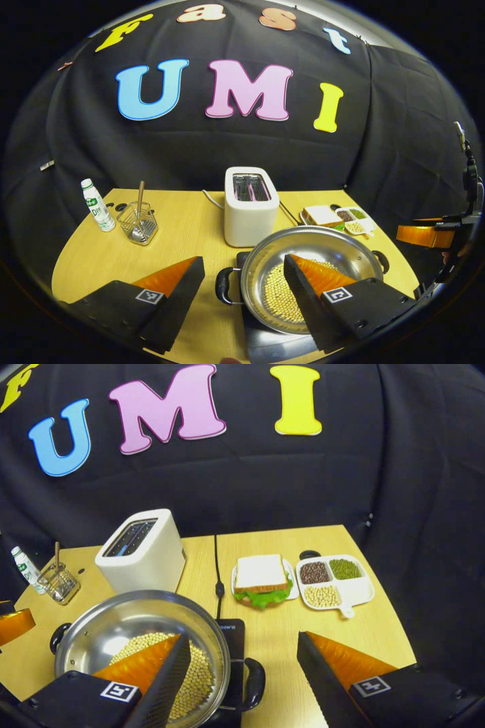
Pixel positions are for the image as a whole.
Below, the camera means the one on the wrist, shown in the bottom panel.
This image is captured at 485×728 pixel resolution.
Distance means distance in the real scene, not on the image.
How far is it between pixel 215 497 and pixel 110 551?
448mm

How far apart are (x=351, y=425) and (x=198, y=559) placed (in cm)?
73.7

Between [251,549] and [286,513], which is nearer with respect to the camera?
[251,549]

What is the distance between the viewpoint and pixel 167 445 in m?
0.622

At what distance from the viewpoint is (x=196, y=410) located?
0.558 metres

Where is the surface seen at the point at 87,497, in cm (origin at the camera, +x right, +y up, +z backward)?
(-61.0, 21.5, -69.1)

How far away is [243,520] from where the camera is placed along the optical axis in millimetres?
823

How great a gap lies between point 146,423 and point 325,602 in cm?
76.3

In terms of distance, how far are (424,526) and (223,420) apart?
0.844 m

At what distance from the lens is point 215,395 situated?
53.0 centimetres

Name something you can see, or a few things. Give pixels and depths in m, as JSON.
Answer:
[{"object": "plate", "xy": [290, 589], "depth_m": 0.398}]

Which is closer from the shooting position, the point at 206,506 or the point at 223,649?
the point at 223,649

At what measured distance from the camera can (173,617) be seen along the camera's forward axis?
0.311 metres

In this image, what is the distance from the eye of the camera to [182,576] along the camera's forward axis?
1.811 feet

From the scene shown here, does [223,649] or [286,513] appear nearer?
[223,649]

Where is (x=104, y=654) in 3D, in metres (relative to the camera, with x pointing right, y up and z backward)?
(-0.233, -0.209, -0.275)

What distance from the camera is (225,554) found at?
605 millimetres

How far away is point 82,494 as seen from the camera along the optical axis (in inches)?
26.77
